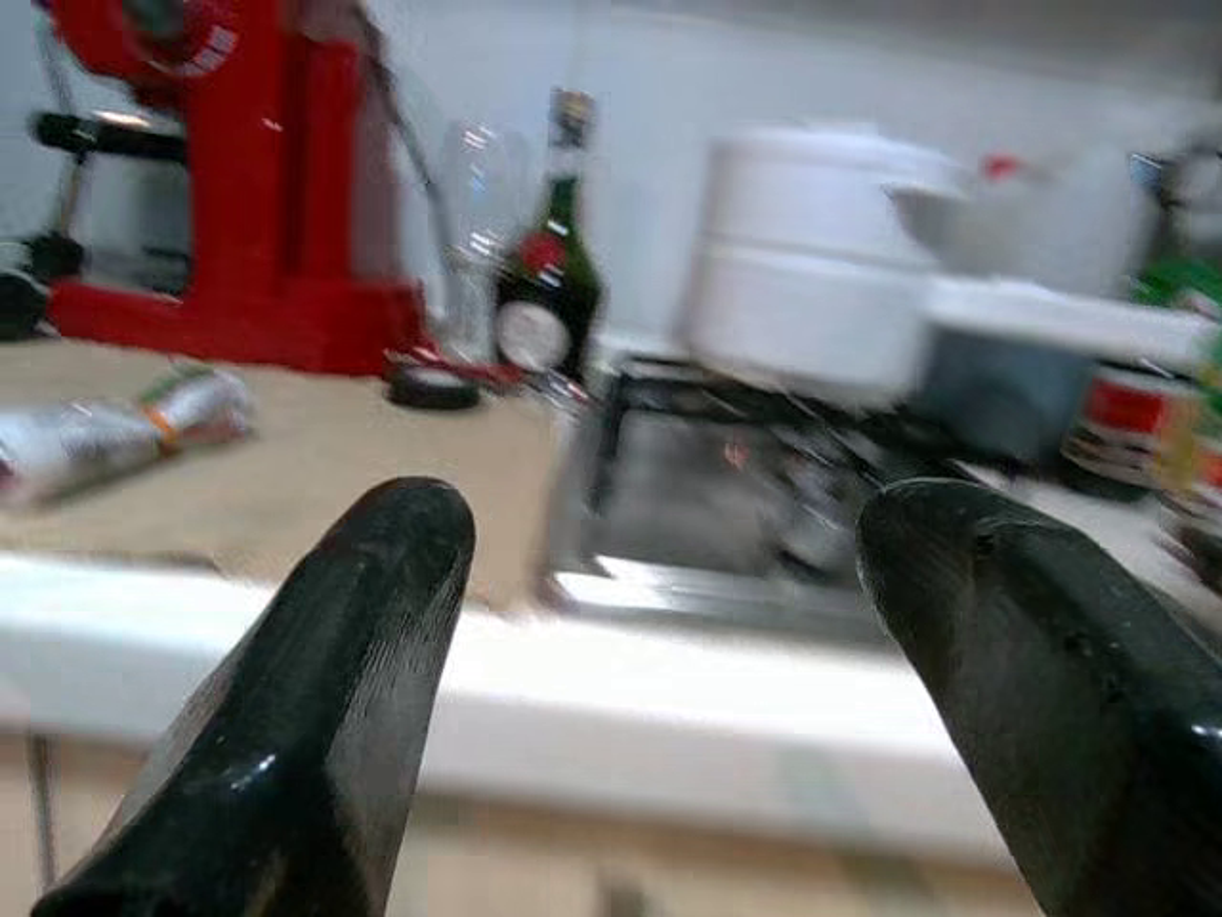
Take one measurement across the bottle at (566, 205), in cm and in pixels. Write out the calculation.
Physical size ≈ 22.7 cm
Endpoints: (531, 370), (589, 100)
Size in the image = √((589 − 531)² + (370 − 100)²) = 276 px
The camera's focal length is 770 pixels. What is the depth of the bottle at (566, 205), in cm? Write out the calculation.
Depth = focal length × physical size / size in the image = 770 × 22.7 / 276 = 63.3 cm
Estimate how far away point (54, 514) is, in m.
0.284
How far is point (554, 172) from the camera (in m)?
0.644
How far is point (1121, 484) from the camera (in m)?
0.552
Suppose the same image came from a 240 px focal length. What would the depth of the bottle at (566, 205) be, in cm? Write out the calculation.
Depth = focal length × physical size / size in the image = 240 × 22.7 / 276 = 19.7 cm
